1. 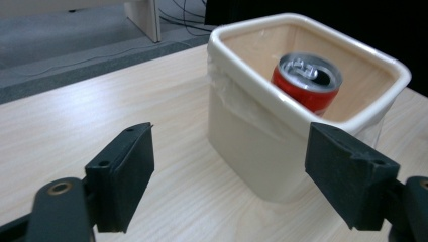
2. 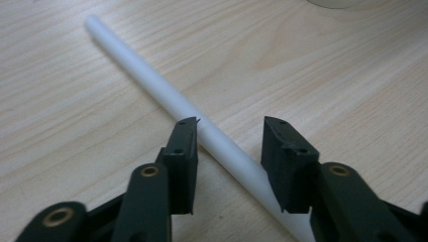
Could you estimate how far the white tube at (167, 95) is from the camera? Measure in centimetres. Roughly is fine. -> The white tube at (167, 95) sits about 12cm away.
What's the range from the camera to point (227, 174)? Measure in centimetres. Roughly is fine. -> Estimated at 11cm.
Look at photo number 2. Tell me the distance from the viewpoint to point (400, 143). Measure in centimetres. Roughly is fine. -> 12cm, roughly.
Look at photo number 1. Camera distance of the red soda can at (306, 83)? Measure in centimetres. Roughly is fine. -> 17cm, roughly.
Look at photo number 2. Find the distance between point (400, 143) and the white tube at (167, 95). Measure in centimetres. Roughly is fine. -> The distance is about 13cm.
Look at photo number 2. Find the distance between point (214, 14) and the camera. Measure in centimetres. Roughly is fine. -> I'd say 16cm.
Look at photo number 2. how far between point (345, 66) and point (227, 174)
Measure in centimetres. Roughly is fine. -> Just about 11cm.
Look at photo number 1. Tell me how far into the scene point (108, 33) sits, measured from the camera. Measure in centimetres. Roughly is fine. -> Approximately 175cm.
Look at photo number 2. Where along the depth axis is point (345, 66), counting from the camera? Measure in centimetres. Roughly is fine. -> That's 14cm.
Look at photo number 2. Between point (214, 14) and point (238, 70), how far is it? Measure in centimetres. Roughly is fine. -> They're about 6cm apart.
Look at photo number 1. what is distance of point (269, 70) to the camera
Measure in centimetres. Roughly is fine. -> It's roughly 32cm from the lens.
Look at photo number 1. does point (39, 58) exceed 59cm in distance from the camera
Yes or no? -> Yes
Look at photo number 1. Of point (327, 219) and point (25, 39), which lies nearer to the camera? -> That's point (327, 219).
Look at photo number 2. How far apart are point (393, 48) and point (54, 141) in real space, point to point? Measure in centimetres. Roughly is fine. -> The distance is about 22cm.
